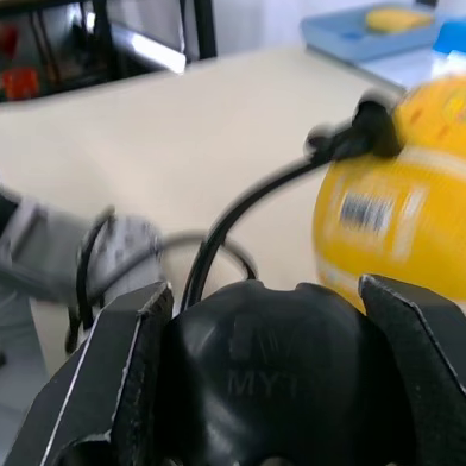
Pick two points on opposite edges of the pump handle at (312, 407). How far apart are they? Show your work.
Real size: about 4.1 cm
Opposite edges: (163, 398), (409, 413)
Size in pixels = sqrt((409 - 163)^2 + (413 - 398)^2) = 246 px
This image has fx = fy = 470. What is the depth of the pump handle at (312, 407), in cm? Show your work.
Depth = focal length * real size / size in pixels = 470 * 4.1 / 246 = 7.8 cm
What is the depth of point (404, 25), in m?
0.761
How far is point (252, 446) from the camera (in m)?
0.068
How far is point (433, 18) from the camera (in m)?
0.768
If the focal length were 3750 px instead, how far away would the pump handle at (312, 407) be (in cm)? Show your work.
Depth = focal length * real size / size in pixels = 3750 * 4.1 / 246 = 62.5 cm
